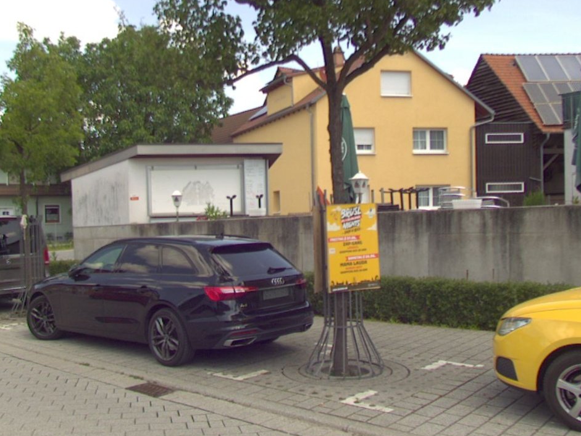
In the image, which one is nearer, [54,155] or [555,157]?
[54,155]

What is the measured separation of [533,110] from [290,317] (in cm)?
2994

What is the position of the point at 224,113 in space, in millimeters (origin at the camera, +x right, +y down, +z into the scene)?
(-4901, -7477, 45093)

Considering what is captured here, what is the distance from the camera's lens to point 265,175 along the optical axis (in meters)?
16.0

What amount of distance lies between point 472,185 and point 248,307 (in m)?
27.2

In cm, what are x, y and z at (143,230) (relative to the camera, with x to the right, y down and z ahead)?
(-363, 30, 1489)

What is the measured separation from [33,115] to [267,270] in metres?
5.80

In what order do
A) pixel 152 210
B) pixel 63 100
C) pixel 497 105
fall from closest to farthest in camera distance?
pixel 63 100, pixel 152 210, pixel 497 105

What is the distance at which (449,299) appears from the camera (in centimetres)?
910

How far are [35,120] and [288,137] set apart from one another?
22679 millimetres

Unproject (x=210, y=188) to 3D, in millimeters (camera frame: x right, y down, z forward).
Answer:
(-2067, -729, 15715)

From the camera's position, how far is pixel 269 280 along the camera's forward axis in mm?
6711

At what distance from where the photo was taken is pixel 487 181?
3250cm

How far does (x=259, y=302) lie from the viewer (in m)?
6.70

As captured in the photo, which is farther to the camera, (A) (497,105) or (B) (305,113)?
(A) (497,105)

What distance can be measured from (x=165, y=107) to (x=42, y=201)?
13910mm

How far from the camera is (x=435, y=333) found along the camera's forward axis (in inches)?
343

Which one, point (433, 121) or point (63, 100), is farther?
point (433, 121)

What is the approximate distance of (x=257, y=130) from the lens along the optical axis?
36.2 m

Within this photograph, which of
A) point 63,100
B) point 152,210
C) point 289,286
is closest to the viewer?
point 289,286

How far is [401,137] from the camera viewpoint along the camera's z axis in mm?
31023

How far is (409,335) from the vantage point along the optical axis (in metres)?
8.60

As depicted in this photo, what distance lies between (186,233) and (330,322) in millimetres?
7742
